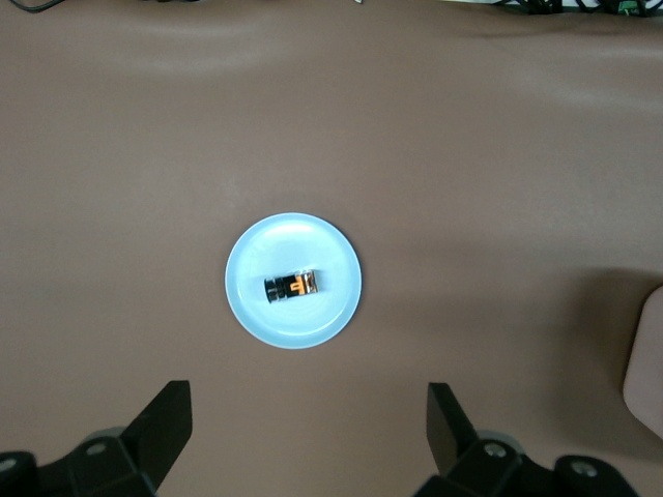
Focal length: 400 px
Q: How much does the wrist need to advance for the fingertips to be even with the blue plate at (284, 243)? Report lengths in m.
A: 0.392m
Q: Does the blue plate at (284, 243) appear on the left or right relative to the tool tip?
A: left
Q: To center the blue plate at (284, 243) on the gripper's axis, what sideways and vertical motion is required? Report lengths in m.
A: left 0.059m; up 0.040m
